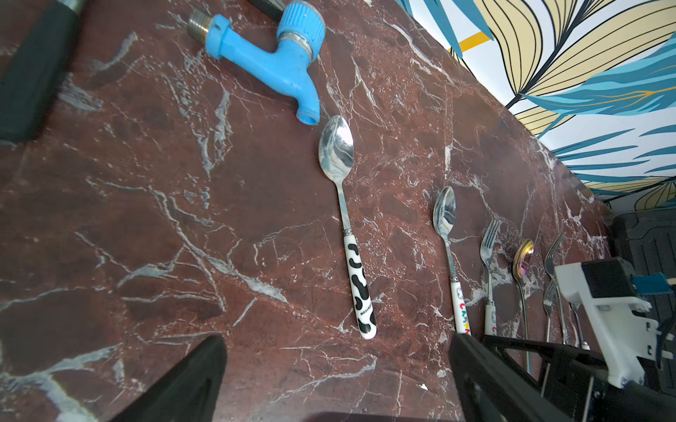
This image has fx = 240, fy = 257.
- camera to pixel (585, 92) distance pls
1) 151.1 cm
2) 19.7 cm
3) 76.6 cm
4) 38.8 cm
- 4
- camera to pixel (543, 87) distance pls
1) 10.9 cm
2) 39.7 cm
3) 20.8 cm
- 2
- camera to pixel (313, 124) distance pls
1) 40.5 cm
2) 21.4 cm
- 2
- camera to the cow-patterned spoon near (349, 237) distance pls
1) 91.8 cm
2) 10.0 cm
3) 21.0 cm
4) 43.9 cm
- 3
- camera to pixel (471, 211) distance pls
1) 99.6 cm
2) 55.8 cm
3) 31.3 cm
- 3
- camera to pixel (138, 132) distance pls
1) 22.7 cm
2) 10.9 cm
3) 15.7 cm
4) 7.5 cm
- 3
